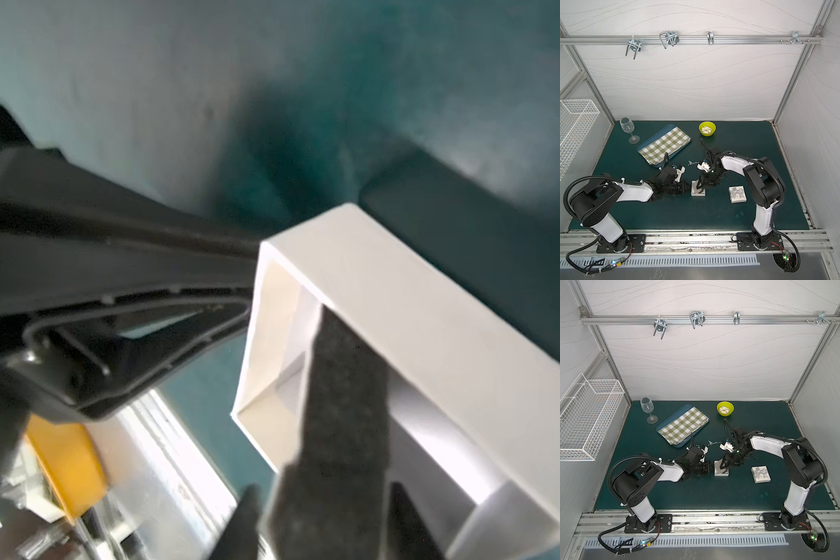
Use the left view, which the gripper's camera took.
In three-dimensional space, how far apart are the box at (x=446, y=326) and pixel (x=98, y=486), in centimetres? Estimated: 69.7 centimetres.
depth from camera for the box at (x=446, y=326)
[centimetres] 8.3 centimetres.
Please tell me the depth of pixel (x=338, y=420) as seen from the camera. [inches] It's 3.3 inches away.
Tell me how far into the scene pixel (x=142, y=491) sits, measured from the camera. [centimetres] Somewhere near 46.6 centimetres.
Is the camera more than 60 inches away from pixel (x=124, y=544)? no
